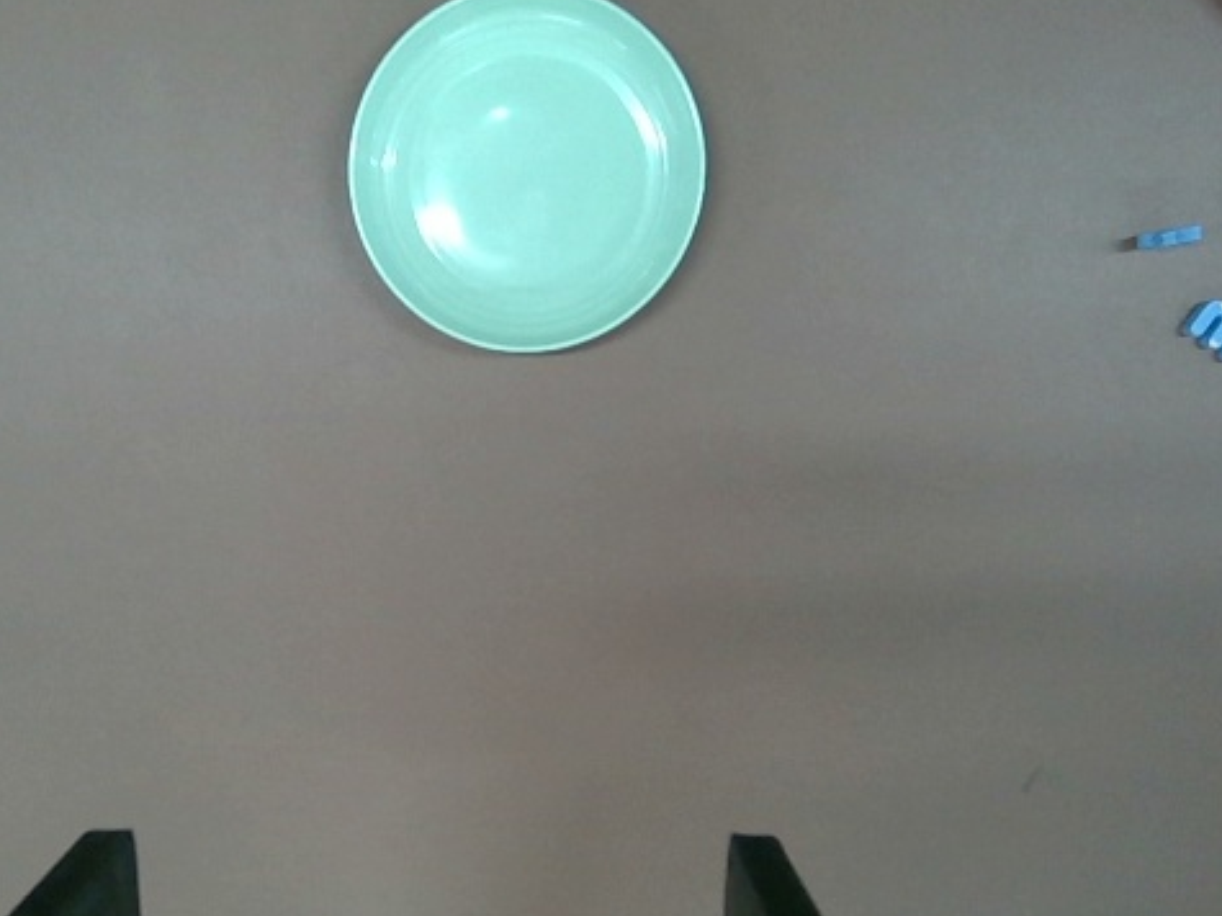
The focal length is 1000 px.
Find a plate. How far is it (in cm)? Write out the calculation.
Location: (528, 129)
Edges: (351, 167), (703, 167)
Size in the image = 703 − 351 = 352 px
Real size ≈ 19.8 cm
Depth = focal length × real size / size in the image = 1000 × 19.8 / 352 = 56.2 cm
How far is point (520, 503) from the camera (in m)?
0.61
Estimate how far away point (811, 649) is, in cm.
62.5
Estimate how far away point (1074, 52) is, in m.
0.56
